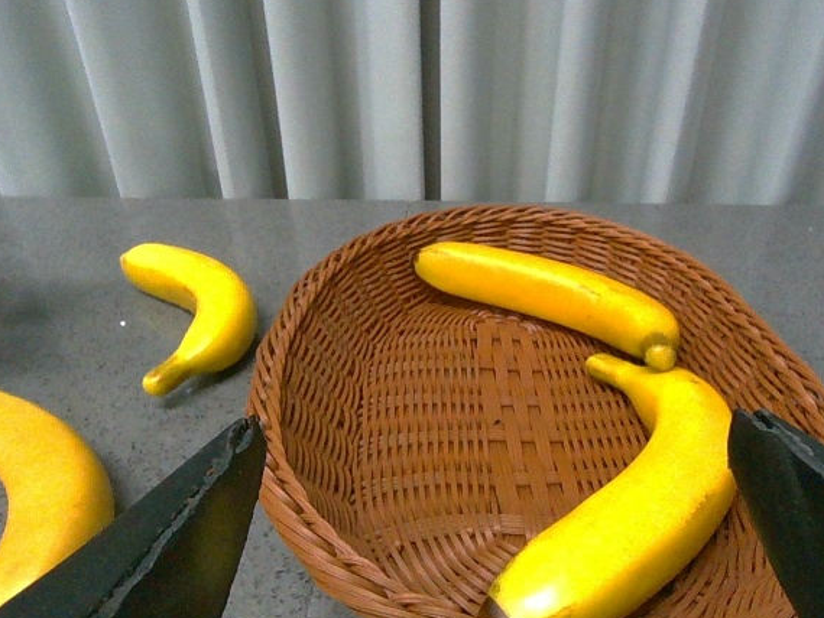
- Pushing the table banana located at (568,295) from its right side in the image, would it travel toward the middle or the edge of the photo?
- The middle
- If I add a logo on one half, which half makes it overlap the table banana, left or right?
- Right
